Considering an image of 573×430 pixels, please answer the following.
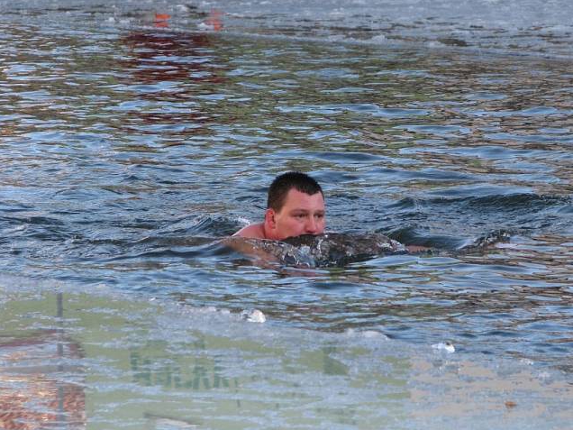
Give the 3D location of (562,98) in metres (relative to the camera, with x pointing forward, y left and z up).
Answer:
(22.31, -2.24, 0.94)

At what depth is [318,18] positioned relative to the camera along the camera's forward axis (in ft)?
108

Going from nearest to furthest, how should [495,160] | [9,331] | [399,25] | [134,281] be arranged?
[9,331], [134,281], [495,160], [399,25]

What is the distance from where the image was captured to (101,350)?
9663 millimetres

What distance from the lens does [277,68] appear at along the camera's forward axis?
2601 centimetres

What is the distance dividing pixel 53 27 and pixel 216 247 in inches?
741

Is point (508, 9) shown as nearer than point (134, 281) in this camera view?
No

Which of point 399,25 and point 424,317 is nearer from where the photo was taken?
point 424,317

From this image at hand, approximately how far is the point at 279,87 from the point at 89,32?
8.17m

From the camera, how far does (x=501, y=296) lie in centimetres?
1179

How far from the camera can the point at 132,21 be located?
33245 millimetres

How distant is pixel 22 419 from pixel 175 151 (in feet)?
35.3

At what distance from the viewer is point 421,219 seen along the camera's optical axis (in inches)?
612

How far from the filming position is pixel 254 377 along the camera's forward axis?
29.8 ft

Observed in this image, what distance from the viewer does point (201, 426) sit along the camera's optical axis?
803 centimetres

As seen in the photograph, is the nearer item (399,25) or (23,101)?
(23,101)

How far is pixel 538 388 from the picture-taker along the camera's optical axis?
29.2ft

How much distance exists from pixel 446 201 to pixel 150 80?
29.8ft

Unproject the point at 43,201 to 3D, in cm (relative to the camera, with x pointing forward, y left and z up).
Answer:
(1607, 141, 8)

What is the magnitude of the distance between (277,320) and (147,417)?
107 inches

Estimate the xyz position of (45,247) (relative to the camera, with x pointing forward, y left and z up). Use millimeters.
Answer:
(14110, 1232, -166)

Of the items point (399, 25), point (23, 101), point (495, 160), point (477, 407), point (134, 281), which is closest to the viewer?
point (477, 407)

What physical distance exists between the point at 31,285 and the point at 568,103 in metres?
10.5
